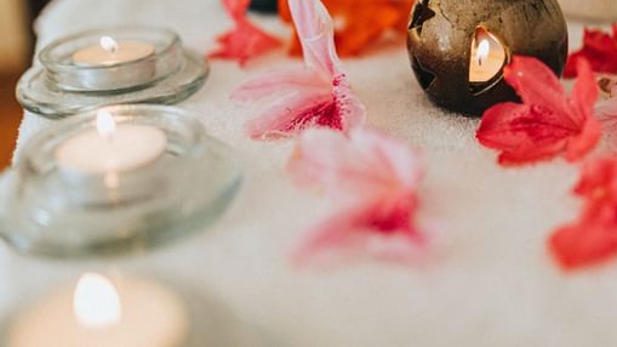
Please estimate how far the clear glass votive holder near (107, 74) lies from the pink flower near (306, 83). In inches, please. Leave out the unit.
3.6
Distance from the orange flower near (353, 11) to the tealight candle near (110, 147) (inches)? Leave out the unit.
7.9
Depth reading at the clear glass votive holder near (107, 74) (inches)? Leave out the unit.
21.8
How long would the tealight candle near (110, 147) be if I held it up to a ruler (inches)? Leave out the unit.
1.7
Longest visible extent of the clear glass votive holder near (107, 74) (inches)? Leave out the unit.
3.4
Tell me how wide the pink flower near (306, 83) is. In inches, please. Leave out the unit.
2.3
